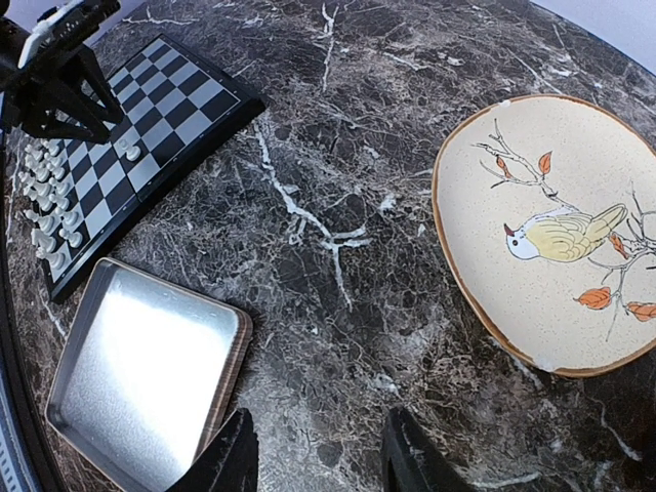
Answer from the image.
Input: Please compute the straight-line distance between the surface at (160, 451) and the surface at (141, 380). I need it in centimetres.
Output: Roughly 5.6 centimetres in a straight line.
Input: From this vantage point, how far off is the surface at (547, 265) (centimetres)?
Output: About 18.7 centimetres from the camera.
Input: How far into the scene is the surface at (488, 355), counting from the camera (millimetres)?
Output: 187 millimetres or so.
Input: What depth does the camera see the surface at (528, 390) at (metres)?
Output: Somewhere near 0.173 metres.
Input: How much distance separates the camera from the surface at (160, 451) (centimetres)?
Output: The camera is 20.9 centimetres from the surface at (160, 451).
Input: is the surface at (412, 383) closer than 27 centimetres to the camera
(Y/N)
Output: Y
